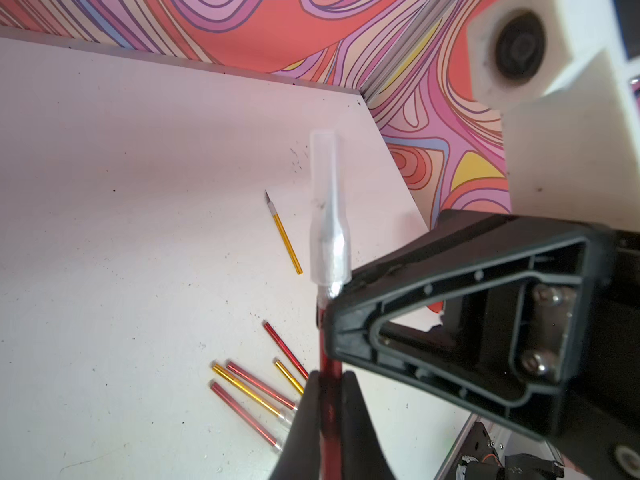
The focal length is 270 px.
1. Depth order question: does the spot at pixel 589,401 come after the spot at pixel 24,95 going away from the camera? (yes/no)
no
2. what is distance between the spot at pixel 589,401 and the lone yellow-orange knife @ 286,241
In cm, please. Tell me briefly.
My estimate is 35.7 centimeters.
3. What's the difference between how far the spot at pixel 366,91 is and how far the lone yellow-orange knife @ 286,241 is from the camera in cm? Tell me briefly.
It's 32.5 centimeters farther away.
